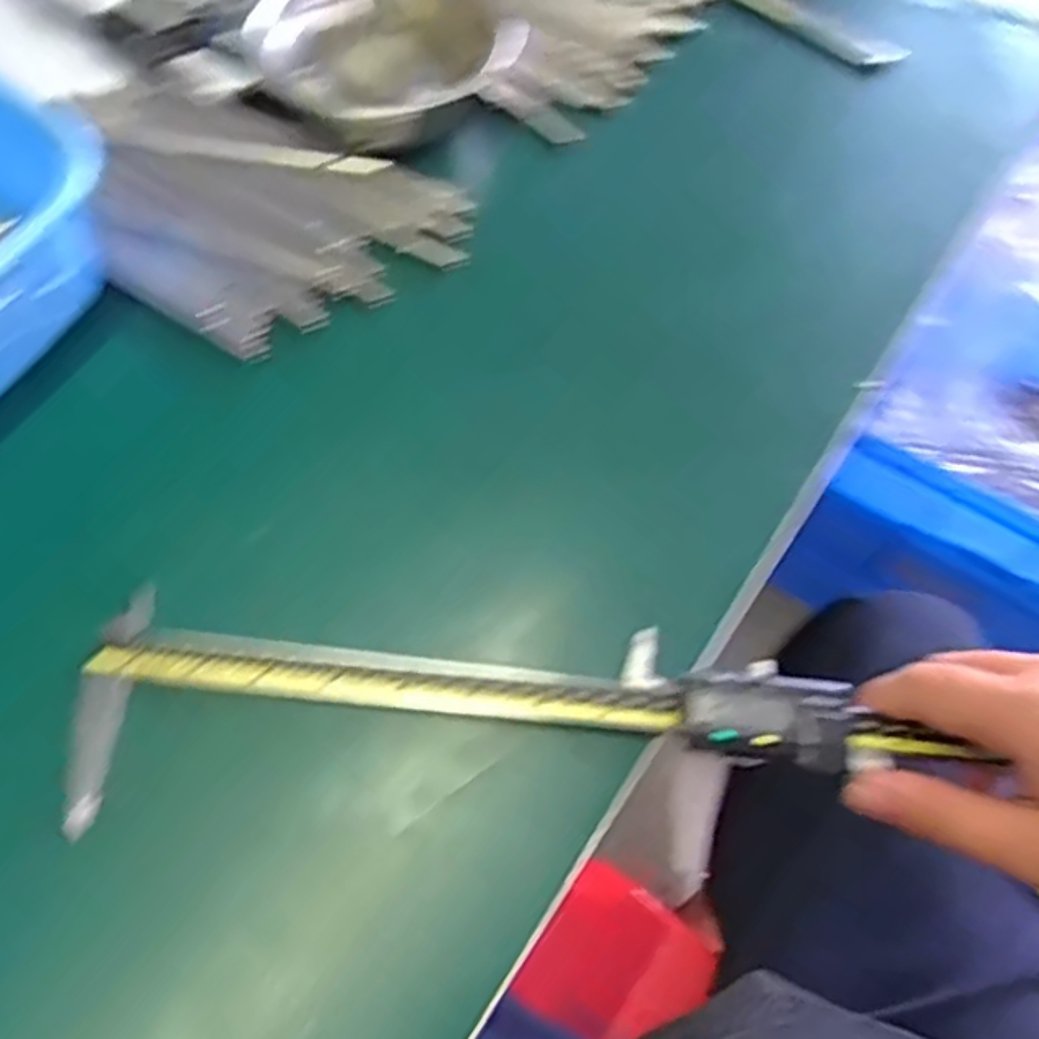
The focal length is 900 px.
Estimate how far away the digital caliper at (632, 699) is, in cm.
32.7
